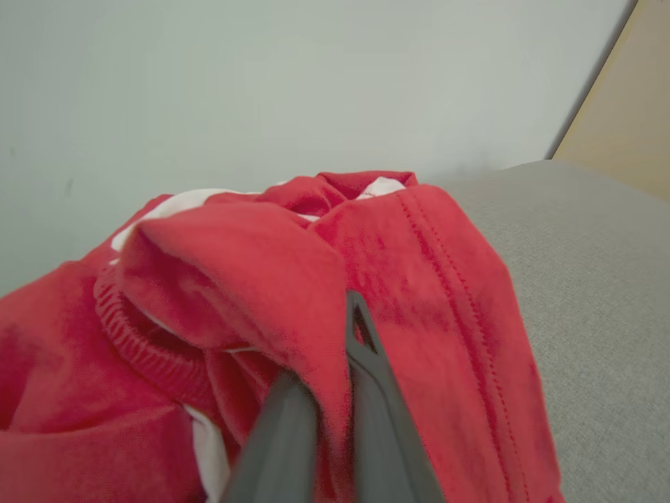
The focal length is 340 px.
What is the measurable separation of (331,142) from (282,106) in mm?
90

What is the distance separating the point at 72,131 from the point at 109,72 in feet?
0.196

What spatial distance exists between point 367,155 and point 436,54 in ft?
0.539

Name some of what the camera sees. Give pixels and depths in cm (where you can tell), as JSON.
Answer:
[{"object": "seat", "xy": [650, 293], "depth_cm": 26.8}, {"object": "clothing", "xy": [244, 293]}]

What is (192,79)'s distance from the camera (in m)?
0.325

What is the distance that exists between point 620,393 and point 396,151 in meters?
0.446

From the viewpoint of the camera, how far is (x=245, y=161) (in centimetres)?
40.3

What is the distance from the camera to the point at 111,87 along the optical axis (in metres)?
0.290

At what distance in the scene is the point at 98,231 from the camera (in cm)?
34.8

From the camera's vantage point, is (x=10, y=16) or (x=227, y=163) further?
(x=227, y=163)

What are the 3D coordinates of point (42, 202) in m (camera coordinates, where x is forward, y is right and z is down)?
(0.304, -0.266, -0.044)

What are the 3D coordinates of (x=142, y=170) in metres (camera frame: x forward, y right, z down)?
(0.342, -0.192, -0.081)

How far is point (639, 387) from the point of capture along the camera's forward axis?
0.187 m

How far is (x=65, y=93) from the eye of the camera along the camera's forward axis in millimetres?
273

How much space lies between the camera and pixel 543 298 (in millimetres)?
243

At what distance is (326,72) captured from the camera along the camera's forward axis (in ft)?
1.313

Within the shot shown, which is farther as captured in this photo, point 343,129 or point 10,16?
point 343,129

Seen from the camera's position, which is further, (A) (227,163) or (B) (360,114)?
(B) (360,114)
